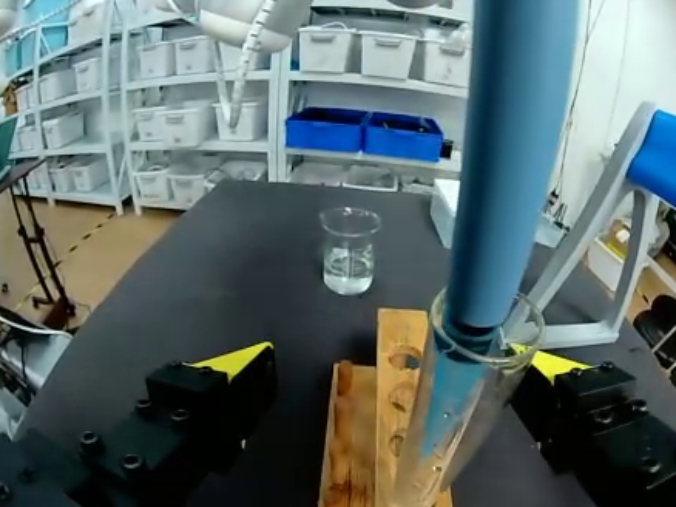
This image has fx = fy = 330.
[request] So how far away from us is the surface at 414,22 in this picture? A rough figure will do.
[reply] 1.60 metres.
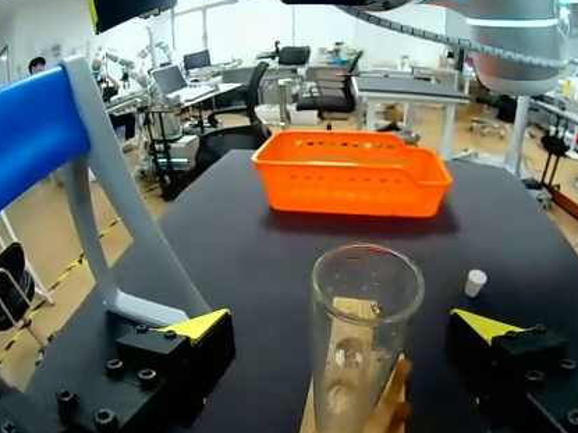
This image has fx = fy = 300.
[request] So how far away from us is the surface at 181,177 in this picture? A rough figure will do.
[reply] 2.38 metres.
